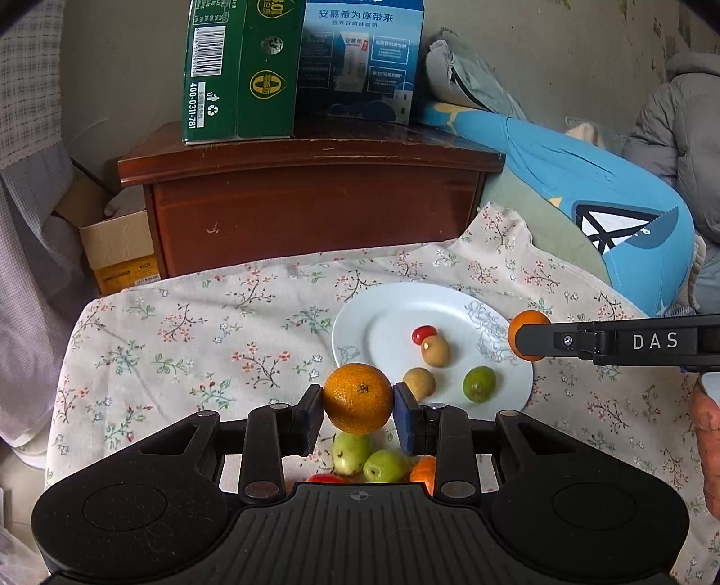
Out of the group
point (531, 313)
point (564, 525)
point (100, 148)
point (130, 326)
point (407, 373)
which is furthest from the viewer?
point (100, 148)

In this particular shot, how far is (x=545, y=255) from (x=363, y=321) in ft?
0.79

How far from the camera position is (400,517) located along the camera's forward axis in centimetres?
5.3

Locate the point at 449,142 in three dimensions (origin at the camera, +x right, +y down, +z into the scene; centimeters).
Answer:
(12.3, -23.4, 41.6)

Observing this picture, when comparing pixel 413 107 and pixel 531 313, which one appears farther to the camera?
pixel 413 107

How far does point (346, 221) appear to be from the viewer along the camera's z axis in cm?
41.1

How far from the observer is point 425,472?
205mm

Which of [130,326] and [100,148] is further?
[100,148]

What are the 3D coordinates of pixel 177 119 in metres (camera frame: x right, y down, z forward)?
(-0.387, -0.400, 0.544)

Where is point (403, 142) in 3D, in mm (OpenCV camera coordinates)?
(49, -195, 355)

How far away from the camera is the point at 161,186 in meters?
0.29

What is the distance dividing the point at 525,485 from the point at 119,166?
1.237ft

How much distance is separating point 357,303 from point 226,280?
0.523 feet

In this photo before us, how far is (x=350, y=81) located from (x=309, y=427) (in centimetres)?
58.3

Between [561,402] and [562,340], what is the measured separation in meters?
0.18

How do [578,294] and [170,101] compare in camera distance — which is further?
[170,101]

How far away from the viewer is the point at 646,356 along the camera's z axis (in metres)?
0.10

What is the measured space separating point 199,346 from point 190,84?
0.845 feet

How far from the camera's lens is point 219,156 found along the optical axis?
283 millimetres

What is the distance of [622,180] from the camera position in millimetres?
270

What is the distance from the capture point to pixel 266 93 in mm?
266

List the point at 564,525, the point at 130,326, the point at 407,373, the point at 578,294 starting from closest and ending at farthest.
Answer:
the point at 564,525 < the point at 407,373 < the point at 130,326 < the point at 578,294

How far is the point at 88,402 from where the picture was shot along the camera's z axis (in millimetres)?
219
